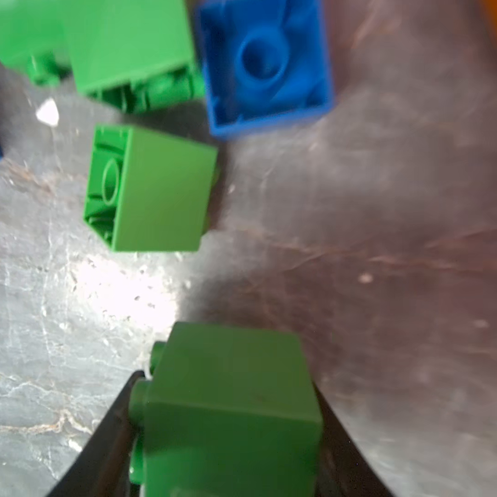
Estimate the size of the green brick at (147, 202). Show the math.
Real span ~ 3.1 cm
Endpoints: (140, 251), (158, 132)
Apparent span = sqrt((158 - 140)**2 + (251 - 132)**2) = 120 px
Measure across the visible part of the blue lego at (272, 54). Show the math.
Real span ~ 3.2 cm
Endpoints: (203, 66), (327, 46)
Apparent span = sqrt((327 - 203)**2 + (66 - 46)**2) = 126 px
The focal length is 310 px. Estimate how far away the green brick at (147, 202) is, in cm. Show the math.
Depth = focal length * real span / apparent span = 310 * 3.1 / 120 = 8.0 cm
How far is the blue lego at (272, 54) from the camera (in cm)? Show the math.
Depth = focal length * real span / apparent span = 310 * 3.2 / 126 = 7.9 cm
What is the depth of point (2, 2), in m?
0.086
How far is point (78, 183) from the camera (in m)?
0.116
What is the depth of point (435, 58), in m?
0.095
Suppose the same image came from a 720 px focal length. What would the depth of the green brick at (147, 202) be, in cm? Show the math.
Depth = focal length * real span / apparent span = 720 * 3.1 / 120 = 18.6 cm
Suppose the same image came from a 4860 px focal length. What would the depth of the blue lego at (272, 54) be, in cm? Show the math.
Depth = focal length * real span / apparent span = 4860 * 3.2 / 126 = 123.4 cm
